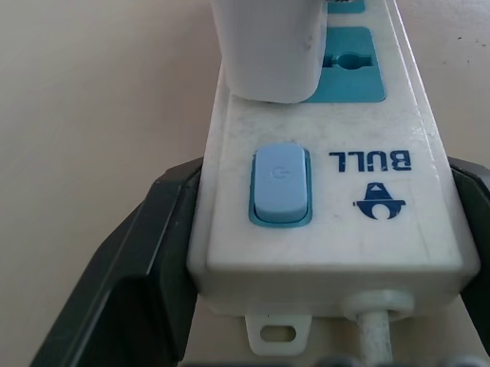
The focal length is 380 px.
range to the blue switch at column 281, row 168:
3 inches
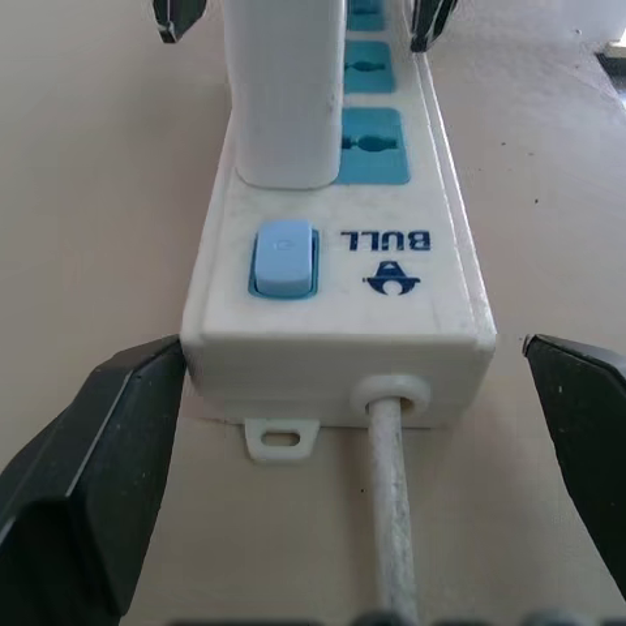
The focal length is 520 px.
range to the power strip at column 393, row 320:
3 inches
